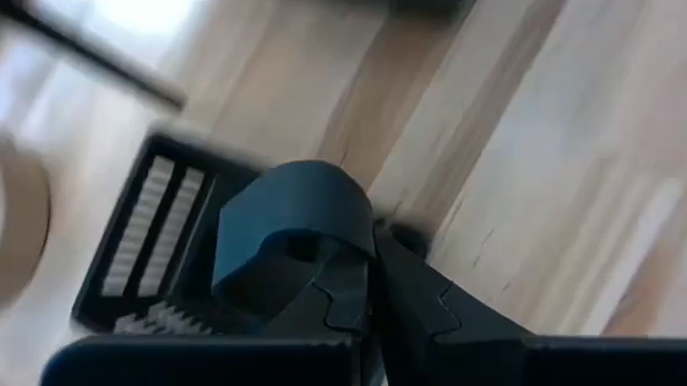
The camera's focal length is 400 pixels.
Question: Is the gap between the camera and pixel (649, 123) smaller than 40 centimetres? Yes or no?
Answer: Yes

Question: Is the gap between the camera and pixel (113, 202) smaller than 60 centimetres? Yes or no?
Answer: Yes

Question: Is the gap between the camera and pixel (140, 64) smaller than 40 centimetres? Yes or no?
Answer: Yes

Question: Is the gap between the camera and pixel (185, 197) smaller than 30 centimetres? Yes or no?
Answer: Yes

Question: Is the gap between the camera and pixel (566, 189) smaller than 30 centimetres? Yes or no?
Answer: Yes

